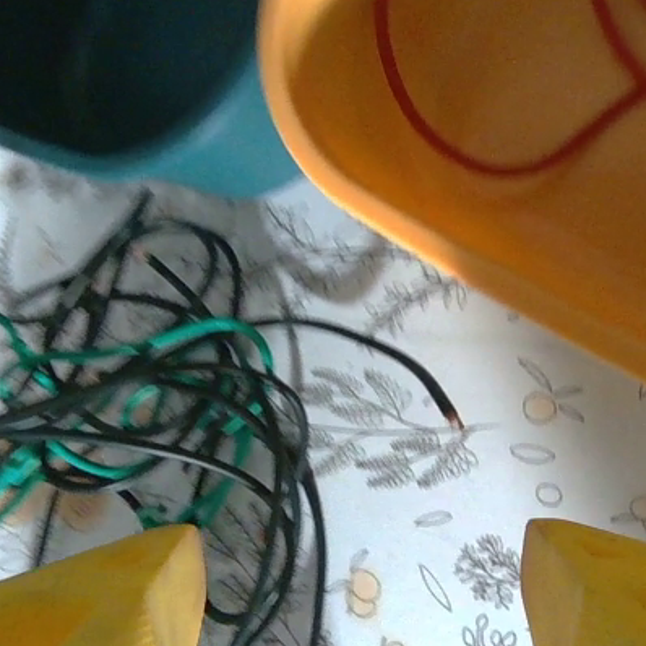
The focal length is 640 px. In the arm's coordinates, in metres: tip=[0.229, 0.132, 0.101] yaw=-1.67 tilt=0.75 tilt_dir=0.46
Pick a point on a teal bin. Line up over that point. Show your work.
Teal bin: pixel (75, 54)
Going straight down, the gripper lands at: (506, 495)
Gap right in the picture ≈ -0.163 m
Gap up in the picture ≈ 0.172 m
Picture right, in the arm's axes = (cos(yaw), sin(yaw)) = (cos(-1.67), sin(-1.67)) = (-0.099, -0.995)
Picture up, in the arm's axes = (-sin(yaw), cos(yaw)) = (0.995, -0.099)
Move = gap right × picture right + gap up × picture up = -0.163 × (-0.099, -0.995) + 0.172 × (0.995, -0.099) = (0.187, 0.145) m
Goal = tip + move = (0.229, 0.132) + (0.187, 0.145) = (0.416, 0.277) m
Distance to move = √(0.187² + 0.145²) = 0.237 m
Already lined up (within 0.02 m)? 0.237 ≥ 0.02, so no
